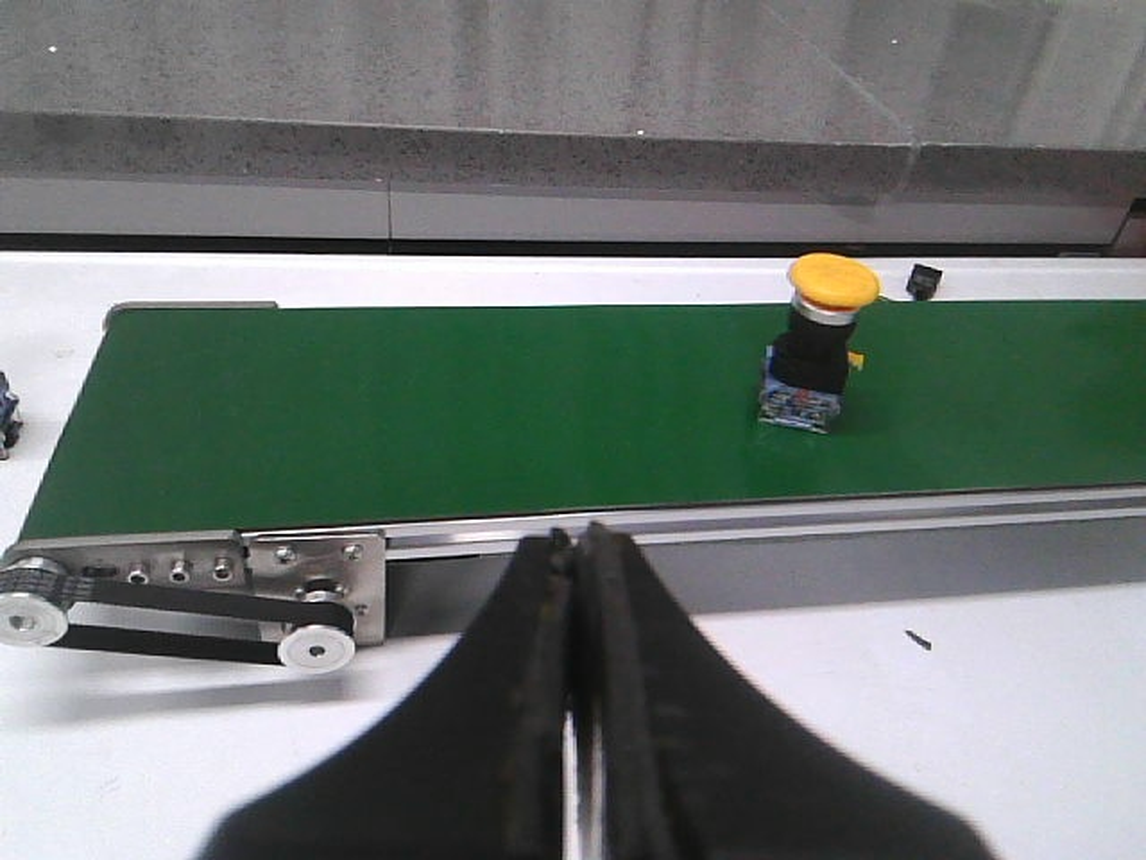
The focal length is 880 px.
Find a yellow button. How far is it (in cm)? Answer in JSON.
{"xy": [829, 278], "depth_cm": 37.5}
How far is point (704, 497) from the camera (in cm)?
36.6
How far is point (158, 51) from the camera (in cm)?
63.0
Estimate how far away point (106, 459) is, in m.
0.350
